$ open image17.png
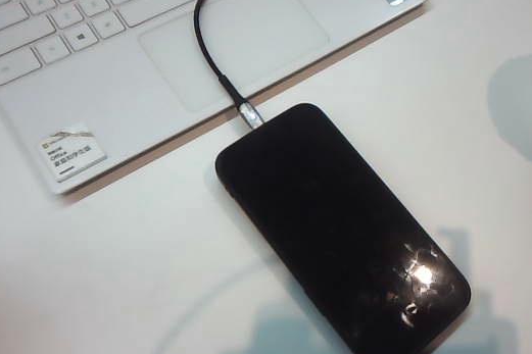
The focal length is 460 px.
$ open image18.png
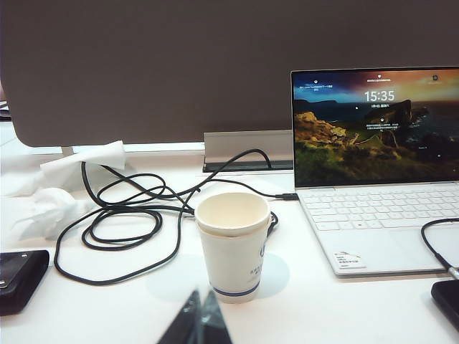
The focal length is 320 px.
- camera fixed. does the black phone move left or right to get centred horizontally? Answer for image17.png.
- left
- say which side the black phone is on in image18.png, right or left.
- right
